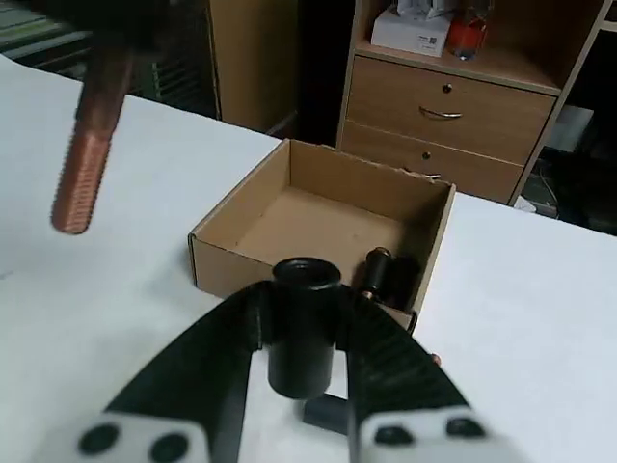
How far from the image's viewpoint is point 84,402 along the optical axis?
24.1 centimetres

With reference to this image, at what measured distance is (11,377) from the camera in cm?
24.8

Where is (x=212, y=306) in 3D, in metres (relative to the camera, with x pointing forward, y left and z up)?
(0.301, 0.073, -0.052)

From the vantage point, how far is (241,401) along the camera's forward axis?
3.99 inches

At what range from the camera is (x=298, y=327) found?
0.406 feet

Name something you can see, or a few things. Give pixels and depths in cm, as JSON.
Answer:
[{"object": "upright black sleeve", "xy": [304, 324], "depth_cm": 12.3}]

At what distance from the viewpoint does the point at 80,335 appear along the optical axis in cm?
27.4

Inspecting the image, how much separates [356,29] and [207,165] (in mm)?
766

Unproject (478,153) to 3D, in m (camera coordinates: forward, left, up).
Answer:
(1.130, -0.417, 0.202)

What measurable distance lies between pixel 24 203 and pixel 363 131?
3.070ft

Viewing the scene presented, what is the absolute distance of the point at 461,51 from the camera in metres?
1.089

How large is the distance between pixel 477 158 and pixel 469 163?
0.024 meters

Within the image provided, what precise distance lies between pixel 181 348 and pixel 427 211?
30.7 centimetres

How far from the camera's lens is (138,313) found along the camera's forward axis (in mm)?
291

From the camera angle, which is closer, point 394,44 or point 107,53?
point 107,53

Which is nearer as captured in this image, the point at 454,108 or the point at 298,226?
the point at 298,226

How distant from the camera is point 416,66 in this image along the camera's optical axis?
1049 millimetres

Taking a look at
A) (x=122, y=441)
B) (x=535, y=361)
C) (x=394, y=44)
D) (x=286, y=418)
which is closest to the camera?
(x=122, y=441)
